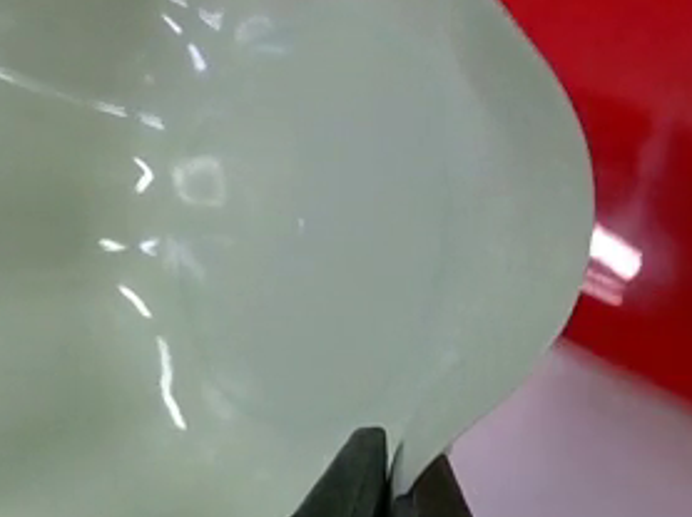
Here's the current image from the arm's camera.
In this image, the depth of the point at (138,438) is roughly 22.7 cm.
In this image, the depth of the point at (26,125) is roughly 23.5 cm.
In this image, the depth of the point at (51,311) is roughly 23.5 cm.
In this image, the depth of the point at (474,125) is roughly 19.1 cm.
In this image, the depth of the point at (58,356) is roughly 23.3 cm.
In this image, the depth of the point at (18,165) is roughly 23.6 cm.
